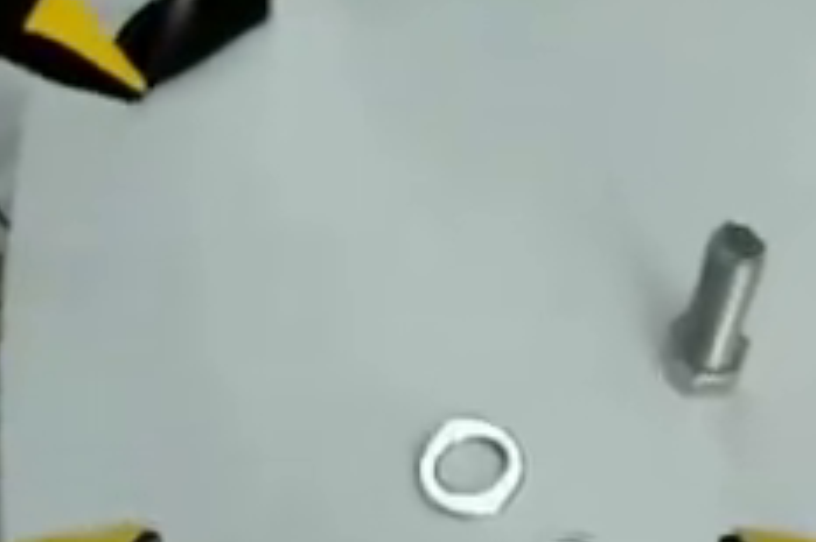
the washer at (485,501) est. width (inches)	1.3
camera depth of the washer at (485,501) (inches)	9.0
